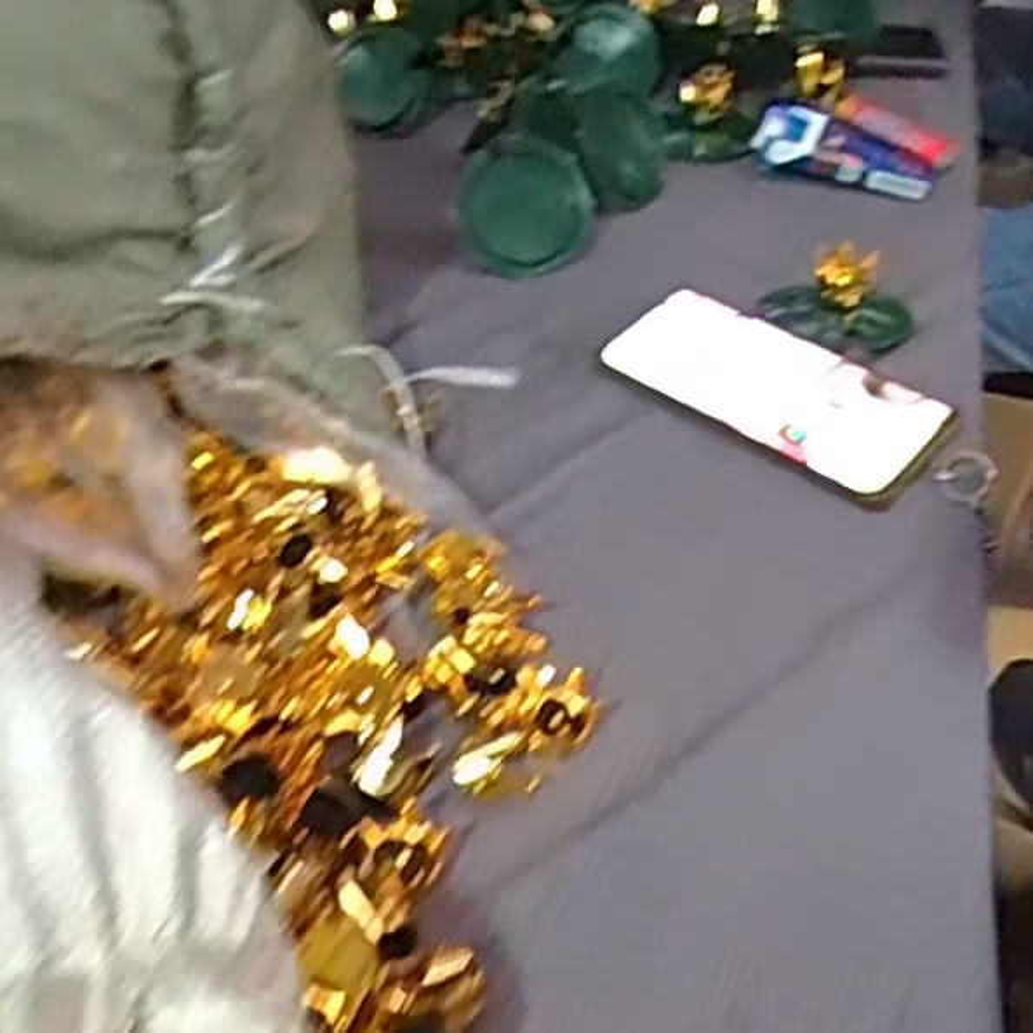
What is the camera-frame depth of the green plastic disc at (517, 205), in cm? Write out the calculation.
Opposite edges: (514, 132), (514, 278)
Physical size across the view ~ 8.1 cm
Apparent size = 278 - 132 = 146 px
Focal length ~ 1100 px
Distance from the camera = focal length * physical size / apparent size = 1100 * 8.1 / 146 = 61.0 cm
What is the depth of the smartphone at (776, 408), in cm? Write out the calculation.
Opposite edges: (643, 316), (925, 462)
Physical size across the view ~ 15.3 cm
Apparent size = sqrt((925 - 643)**2 + (462 - 316)**2) = 318 px
Distance from the camera = focal length * physical size / apparent size = 1100 * 15.3 / 318 = 52.9 cm
